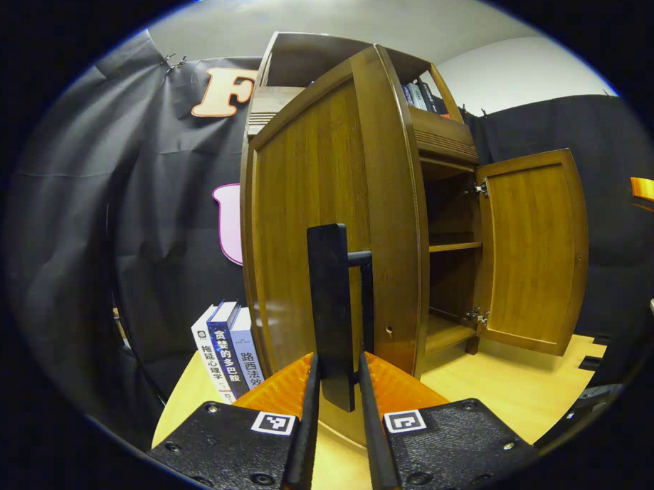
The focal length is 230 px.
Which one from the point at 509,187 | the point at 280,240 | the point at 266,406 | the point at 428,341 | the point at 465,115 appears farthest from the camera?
the point at 465,115

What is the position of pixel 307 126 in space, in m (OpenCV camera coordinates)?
(-0.021, -0.131, 0.193)

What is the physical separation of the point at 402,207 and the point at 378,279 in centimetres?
4.9

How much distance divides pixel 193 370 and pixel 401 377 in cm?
67.7

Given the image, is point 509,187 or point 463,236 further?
point 463,236

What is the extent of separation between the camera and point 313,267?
123mm

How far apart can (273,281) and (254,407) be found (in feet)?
0.684

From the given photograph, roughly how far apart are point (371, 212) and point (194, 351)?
0.780m

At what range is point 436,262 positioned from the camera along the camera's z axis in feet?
2.184

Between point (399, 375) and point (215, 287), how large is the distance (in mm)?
677

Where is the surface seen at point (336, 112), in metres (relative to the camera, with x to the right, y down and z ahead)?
(0.006, -0.122, 0.155)

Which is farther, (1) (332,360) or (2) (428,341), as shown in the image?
(2) (428,341)

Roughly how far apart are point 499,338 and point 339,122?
0.632 m

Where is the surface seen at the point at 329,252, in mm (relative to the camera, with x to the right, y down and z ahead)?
(1, 4, 115)

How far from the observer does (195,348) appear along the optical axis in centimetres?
59.3

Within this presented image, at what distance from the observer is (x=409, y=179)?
114 millimetres

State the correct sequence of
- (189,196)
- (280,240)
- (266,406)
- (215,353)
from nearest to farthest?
1. (266,406)
2. (280,240)
3. (215,353)
4. (189,196)

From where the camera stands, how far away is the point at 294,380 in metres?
0.093

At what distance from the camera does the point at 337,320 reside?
0.110 metres

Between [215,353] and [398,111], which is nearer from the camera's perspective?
[398,111]

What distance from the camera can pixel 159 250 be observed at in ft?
1.752

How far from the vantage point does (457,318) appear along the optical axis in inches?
22.65

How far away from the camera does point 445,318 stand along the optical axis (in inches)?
24.81
